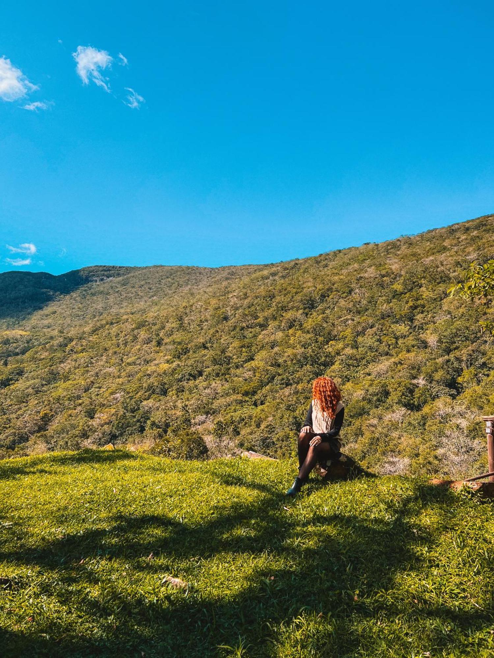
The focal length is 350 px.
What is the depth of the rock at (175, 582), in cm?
337.1
